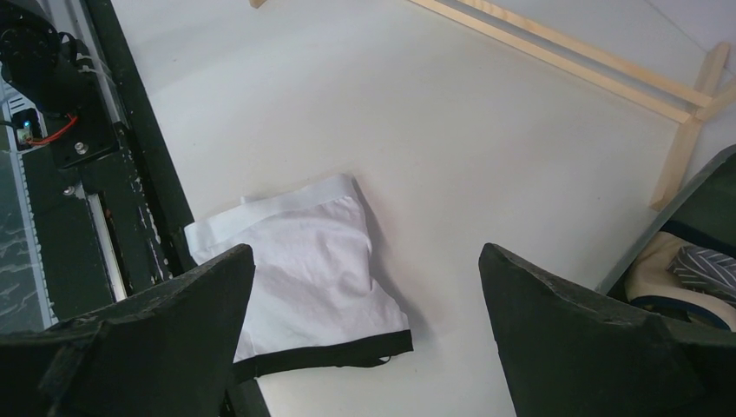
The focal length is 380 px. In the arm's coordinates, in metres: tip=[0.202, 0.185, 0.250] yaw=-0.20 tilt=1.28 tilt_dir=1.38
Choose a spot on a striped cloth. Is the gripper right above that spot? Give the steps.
Striped cloth: pixel (704, 268)
Spot straight below the gripper: (378, 311)
Gap right in the image ≈ 0.290 m
Gap up in the image ≈ 0.033 m
Image right, in the arm's axes = (cos(yaw), sin(yaw)) = (cos(-0.20), sin(-0.20)) = (0.980, -0.199)
Image up, in the arm's axes = (-sin(yaw), cos(yaw)) = (0.199, 0.980)
Move = gap right × image right + gap up × image up = 0.290 × (0.980, -0.199) + 0.033 × (0.199, 0.980) = (0.291, -0.025) m
Target = tip + move = (0.202, 0.185) + (0.291, -0.025) = (0.493, 0.160) m
Distance to move = √(0.291² + (-0.025)²) = 0.292 m
Lined up (within 0.02 m)? 0.292 ≥ 0.02, so no
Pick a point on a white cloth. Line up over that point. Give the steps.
White cloth: pixel (320, 304)
Spot straight below the gripper: (378, 311)
Gap right in the image ≈ -0.053 m
Gap up in the image ≈ 0.008 m
Image right, in the arm's axes = (cos(yaw), sin(yaw)) = (cos(-0.20), sin(-0.20)) = (0.980, -0.199)
Image up, in the arm's axes = (-sin(yaw), cos(yaw)) = (0.199, 0.980)
Move = gap right × image right + gap up × image up = -0.053 × (0.980, -0.199) + 0.008 × (0.199, 0.980) = (-0.050, 0.018) m
Target = tip + move = (0.202, 0.185) + (-0.050, 0.018) = (0.152, 0.203) m
Distance to move = √((-0.050)² + 0.018²) = 0.053 m
Already lined up (within 0.02 m)? 0.053 ≥ 0.02, so no
